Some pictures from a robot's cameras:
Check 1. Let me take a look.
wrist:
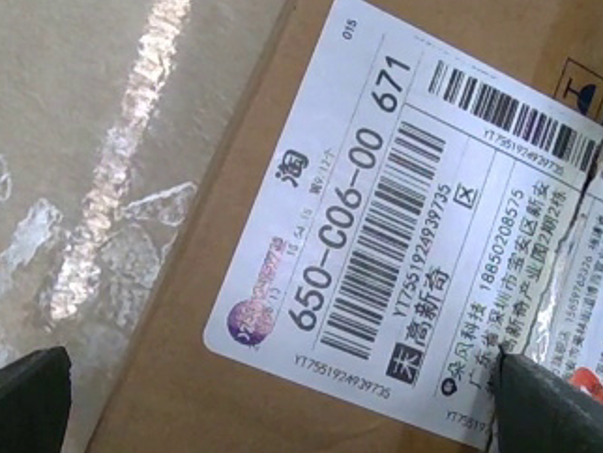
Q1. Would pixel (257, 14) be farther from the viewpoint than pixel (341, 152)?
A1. yes

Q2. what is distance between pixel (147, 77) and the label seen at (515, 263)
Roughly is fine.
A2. In the real scene, pixel (147, 77) and the label seen at (515, 263) are separated by 5 inches, point to point.

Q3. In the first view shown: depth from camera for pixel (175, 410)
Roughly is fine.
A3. Looking through the camera, pixel (175, 410) is about 5 inches away.

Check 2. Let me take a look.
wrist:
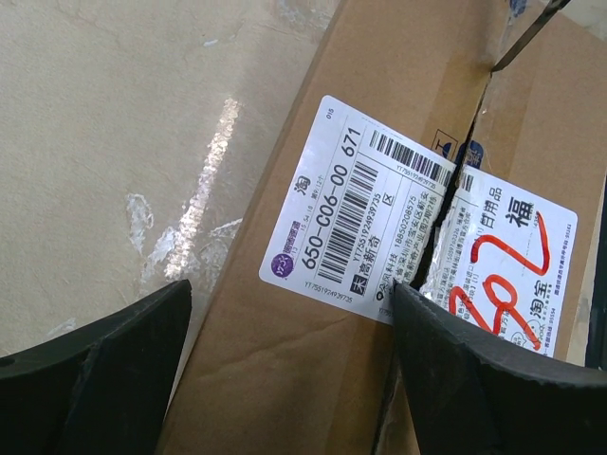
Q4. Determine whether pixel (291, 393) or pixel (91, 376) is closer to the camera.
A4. Comparing how far pixel (291, 393) and pixel (91, 376) are from the camera, the nearer is pixel (91, 376).

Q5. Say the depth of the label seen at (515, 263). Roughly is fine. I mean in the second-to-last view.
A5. From the lens, the label seen at (515, 263) is about 6 inches away.

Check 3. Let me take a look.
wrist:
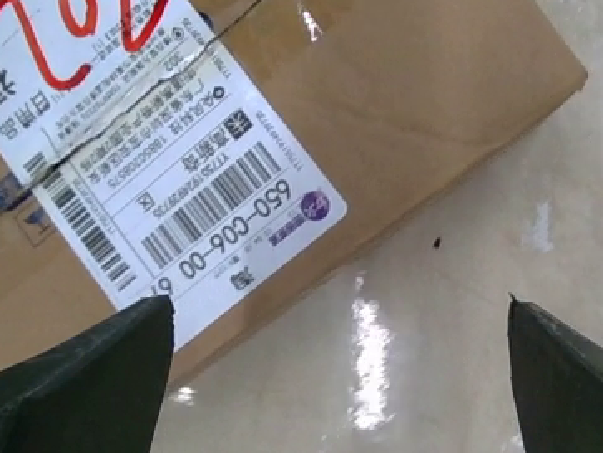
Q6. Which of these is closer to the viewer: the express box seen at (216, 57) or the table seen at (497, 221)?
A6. Out of the express box seen at (216, 57) and the table seen at (497, 221), closest to the camera is the express box.

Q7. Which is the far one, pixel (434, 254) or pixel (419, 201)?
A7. Checking pixel (434, 254) against pixel (419, 201), the farther from the camera turns out to be pixel (434, 254).

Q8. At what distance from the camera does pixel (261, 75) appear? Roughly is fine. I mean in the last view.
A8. The range from the camera to pixel (261, 75) is 7 inches.

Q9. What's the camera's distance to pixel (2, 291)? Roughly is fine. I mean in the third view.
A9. The estimated depth of pixel (2, 291) from the camera is 8 inches.

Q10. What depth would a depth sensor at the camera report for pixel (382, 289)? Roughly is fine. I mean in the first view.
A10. Pixel (382, 289) appears at a camera distance of 6 inches.

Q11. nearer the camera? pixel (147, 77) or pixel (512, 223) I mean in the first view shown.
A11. Out of pixel (147, 77) and pixel (512, 223), closest to the camera is pixel (512, 223).

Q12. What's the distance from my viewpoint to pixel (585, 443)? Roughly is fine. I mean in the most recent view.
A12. Measured from the camera, pixel (585, 443) is 4 inches away.

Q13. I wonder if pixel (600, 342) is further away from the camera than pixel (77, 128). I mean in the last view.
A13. yes

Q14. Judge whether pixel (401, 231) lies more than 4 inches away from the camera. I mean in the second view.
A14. yes

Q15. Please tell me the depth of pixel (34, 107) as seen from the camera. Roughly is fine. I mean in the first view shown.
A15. Seen from the camera, pixel (34, 107) lies at a depth of 9 inches.

